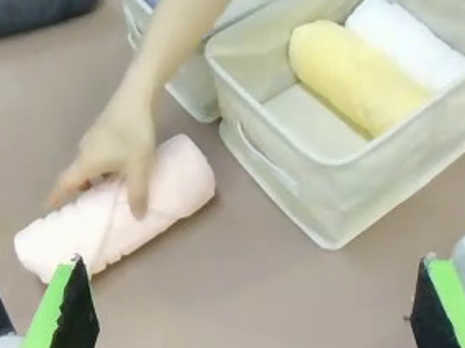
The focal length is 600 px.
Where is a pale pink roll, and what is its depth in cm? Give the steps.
Position in the image: (97, 229)
Edges: (29, 270), (206, 161)
Span in pixels = √((206 − 29)² + (270 − 161)²) = 208 px
Real span ≈ 21.6 cm
Depth = focal length × real span ÷ span in pixels = 600 × 21.6 ÷ 208 = 62.3 cm
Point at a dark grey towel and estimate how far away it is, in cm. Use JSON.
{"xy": [35, 2], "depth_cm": 85.6}
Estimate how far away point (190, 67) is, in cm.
68.4
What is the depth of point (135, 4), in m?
0.710
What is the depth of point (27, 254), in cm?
56.0
